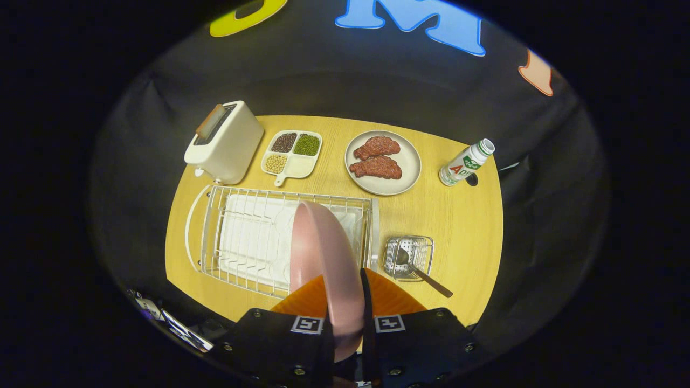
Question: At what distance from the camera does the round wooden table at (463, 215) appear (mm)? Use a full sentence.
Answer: The z-distance from the camera to the round wooden table at (463, 215) is 419 millimetres.

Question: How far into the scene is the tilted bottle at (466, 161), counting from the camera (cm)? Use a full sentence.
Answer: The tilted bottle at (466, 161) sits 32.5 centimetres from the camera.

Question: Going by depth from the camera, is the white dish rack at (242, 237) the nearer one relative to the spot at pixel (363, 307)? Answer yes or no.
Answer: no

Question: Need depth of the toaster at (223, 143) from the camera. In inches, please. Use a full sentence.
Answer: Looking through the camera, the toaster at (223, 143) is about 12.3 inches away.

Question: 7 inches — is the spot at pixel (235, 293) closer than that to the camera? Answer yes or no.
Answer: no

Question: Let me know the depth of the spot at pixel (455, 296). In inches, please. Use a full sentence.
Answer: The spot at pixel (455, 296) has a depth from the camera of 13.3 inches.

